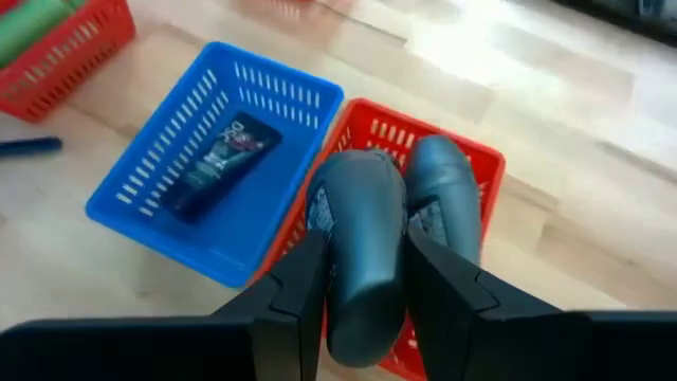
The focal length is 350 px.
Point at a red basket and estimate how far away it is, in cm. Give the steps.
Position in the image: (59, 61)
Edge pixels: (47, 35), (83, 81)
Span in pixels = sqrt((83 - 47)^2 + (81 - 35)^2) = 58 px
Actual span: about 4.7 cm
Depth = focal length * actual span / span in pixels = 350 * 4.7 / 58 = 28.4 cm
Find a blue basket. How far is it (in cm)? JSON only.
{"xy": [234, 80], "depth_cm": 27.6}
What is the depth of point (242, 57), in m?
0.255
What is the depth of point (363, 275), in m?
0.084
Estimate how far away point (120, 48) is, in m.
0.327
